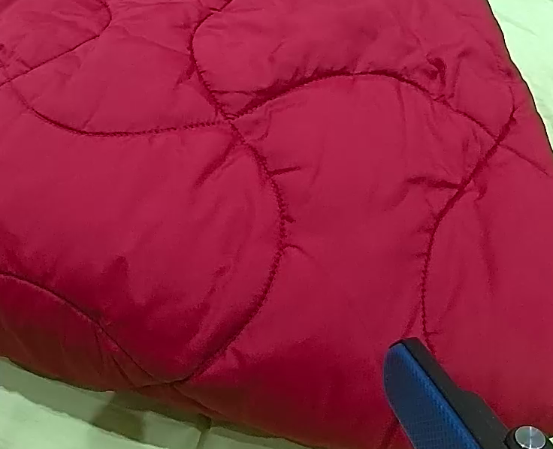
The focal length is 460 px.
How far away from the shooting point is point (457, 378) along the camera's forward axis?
16.0 cm

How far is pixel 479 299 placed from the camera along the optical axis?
17.5 centimetres

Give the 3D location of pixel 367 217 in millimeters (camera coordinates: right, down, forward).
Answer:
(37, -3, 185)

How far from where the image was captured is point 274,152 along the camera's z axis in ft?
0.649

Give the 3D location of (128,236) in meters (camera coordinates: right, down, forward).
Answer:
(-0.055, 0.005, 0.168)

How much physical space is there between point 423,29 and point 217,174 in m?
0.164

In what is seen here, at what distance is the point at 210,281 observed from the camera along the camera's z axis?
167mm

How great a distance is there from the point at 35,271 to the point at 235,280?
7.8 centimetres

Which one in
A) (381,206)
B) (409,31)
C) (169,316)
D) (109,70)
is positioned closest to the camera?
(169,316)

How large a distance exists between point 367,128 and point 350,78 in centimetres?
3.5

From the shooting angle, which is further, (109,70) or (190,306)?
(109,70)

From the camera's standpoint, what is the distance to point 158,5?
264 mm

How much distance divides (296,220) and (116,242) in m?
0.070

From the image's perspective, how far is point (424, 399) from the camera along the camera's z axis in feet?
0.308

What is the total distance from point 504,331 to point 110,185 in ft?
0.561

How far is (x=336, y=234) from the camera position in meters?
0.181

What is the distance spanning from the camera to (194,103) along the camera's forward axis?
210 millimetres

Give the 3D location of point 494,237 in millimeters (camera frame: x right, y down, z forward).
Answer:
(98, 6, 190)

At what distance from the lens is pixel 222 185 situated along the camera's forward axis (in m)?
0.186

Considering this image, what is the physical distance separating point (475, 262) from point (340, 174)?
69 millimetres

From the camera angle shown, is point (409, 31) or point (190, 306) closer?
point (190, 306)

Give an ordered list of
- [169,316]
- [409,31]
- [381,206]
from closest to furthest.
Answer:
[169,316] → [381,206] → [409,31]
